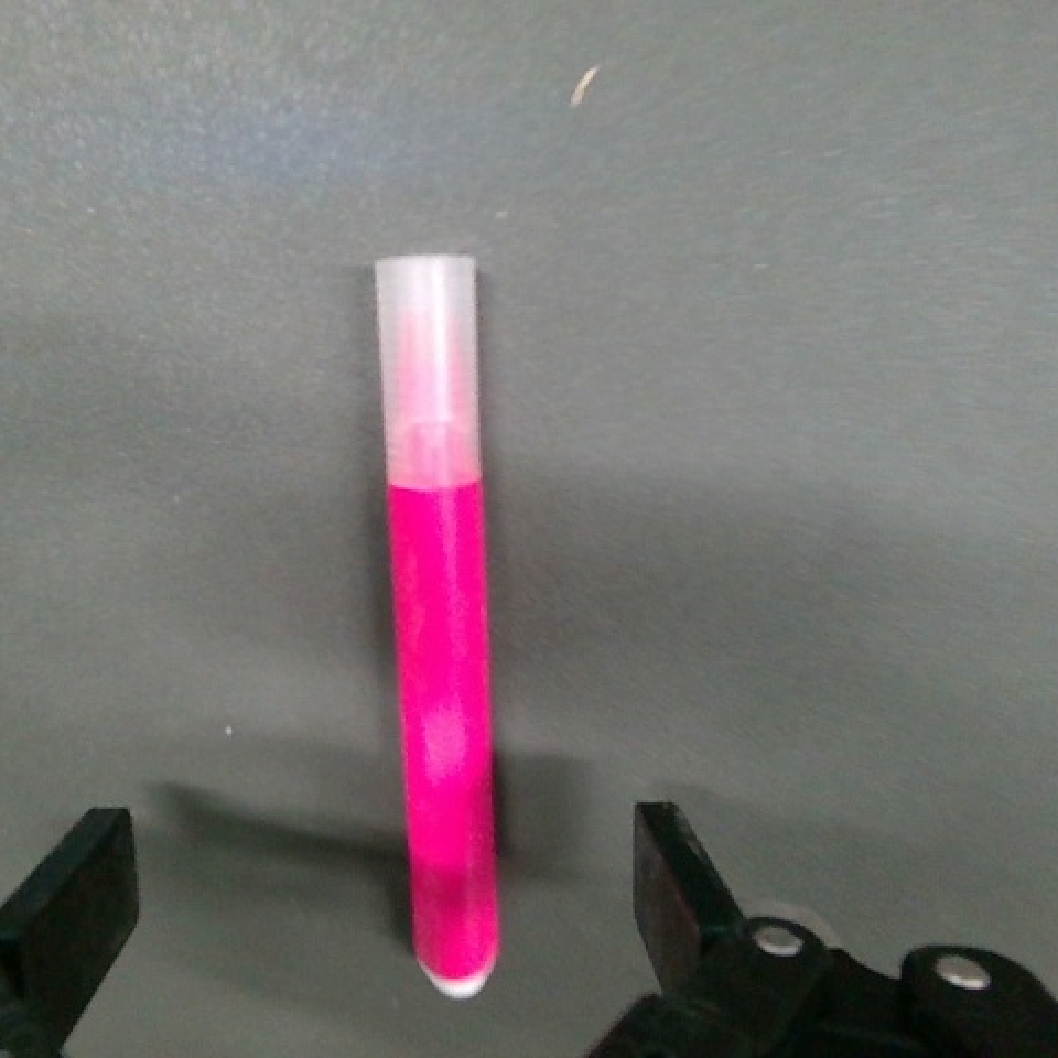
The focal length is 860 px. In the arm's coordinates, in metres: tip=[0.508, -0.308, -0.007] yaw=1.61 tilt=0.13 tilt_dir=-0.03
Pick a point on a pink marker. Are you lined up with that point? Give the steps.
Pink marker: at (426, 292)
Going straight down, the gripper lands at: (388, 852)
Offset right in the image ≈ 0.010 m
Offset up in the image ≈ 0.106 m
Image right, in the arm's axes = (cos(yaw), sin(yaw)) = (cos(1.61), sin(1.61)) = (-0.039, 0.999)
Image up, in the arm's axes = (-sin(yaw), cos(yaw)) = (-0.999, -0.039)
Move = offset right × image right + offset up × image up = 0.010 × (-0.039, 0.999) + 0.106 × (-0.999, -0.039) = (-0.106, 0.006) m
New position = tip + move = (0.508, -0.308) + (-0.106, 0.006) = (0.402, -0.302) m
Distance to move = √((-0.106)² + 0.006²) = 0.106 m
Lined up (within 0.02 m)? 0.106 ≥ 0.02, so no
